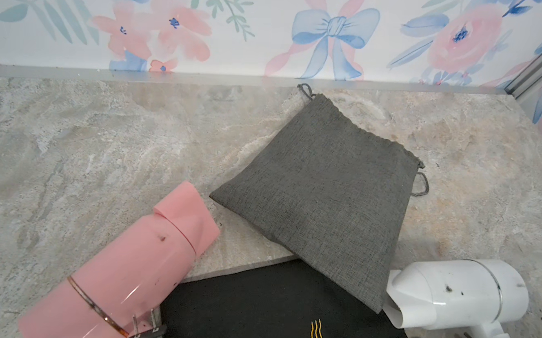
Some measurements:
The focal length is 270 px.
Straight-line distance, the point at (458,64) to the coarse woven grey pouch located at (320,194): 46 centimeters.
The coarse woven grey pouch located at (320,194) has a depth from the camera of 33 centimeters.
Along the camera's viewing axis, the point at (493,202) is 43 centimeters out.
